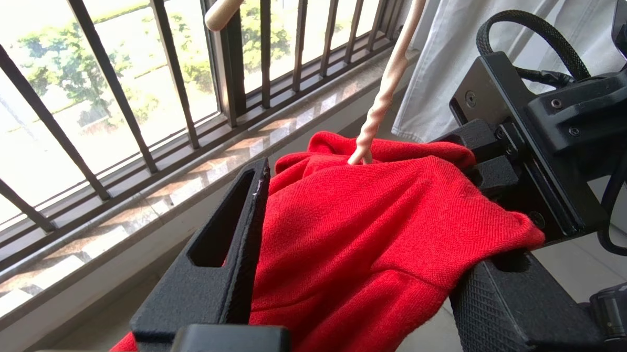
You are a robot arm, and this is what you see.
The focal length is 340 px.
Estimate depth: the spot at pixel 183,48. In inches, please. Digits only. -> 30.6
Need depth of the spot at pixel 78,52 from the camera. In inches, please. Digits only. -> 23.9
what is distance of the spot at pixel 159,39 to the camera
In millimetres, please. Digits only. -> 706
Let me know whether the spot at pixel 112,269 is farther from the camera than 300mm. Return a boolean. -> True
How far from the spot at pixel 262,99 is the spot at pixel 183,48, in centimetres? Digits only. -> 30.8
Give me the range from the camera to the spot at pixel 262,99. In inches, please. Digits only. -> 41.1
